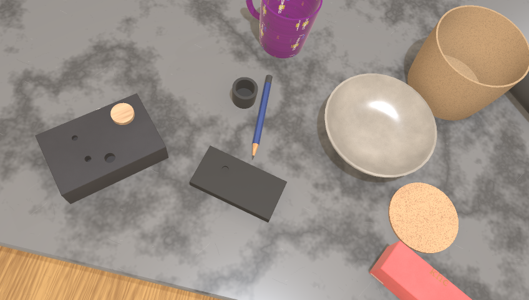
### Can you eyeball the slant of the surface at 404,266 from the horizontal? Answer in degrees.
0

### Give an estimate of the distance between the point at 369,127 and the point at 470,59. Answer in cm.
21

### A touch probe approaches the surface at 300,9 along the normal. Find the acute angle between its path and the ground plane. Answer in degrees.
5

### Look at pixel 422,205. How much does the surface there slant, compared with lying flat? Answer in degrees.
0

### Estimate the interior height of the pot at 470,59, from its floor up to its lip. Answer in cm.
10

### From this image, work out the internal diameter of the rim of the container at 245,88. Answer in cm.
3

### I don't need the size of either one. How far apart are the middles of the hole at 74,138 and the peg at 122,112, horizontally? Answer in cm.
6

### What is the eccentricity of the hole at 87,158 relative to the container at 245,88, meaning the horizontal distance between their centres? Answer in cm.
22

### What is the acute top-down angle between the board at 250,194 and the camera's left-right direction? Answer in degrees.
24

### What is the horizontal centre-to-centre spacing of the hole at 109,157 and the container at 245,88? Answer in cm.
20

